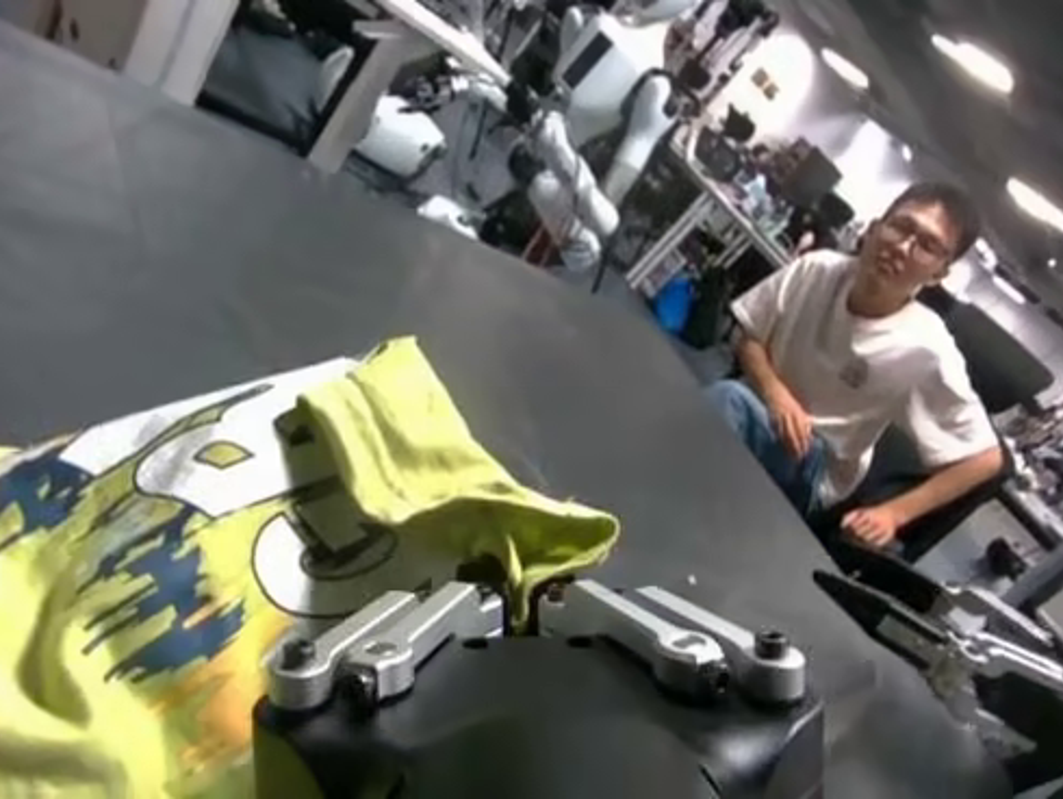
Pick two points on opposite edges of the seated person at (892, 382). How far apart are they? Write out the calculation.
True span ≈ 64.1 cm
Endpoints: (812, 253), (963, 496)
Span in pixels = √((963 - 812)² + (496 - 253)²) = 286 px
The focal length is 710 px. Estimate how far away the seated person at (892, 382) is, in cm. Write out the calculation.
Distance = focal length · true span / span in pixels = 710 · 64.1 / 286 = 159.1 cm
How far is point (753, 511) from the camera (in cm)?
69.3
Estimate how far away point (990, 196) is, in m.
4.920
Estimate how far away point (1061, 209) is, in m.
4.658
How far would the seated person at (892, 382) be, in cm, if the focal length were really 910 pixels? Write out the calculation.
Distance = focal length · true span / span in pixels = 910 · 64.1 / 286 = 204.0 cm
